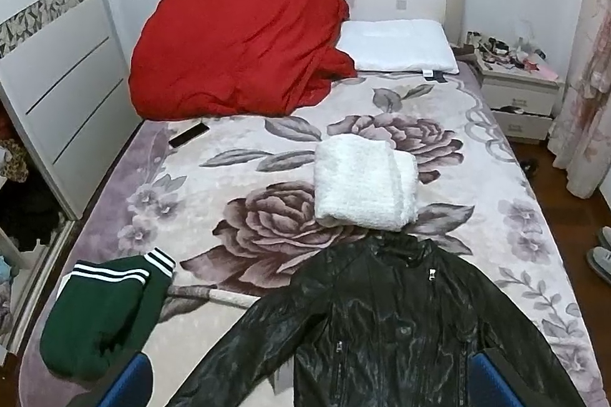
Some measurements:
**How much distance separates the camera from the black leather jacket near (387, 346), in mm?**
Roughly 768 mm.

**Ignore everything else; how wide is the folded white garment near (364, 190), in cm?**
Roughly 27.8 cm.

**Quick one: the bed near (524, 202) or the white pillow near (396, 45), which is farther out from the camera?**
The white pillow.

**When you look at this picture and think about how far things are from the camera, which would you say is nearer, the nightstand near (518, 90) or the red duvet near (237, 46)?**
The red duvet.

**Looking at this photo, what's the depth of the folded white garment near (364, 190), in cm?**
Roughly 94.7 cm.

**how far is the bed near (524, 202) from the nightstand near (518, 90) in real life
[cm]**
Roughly 100.9 cm.

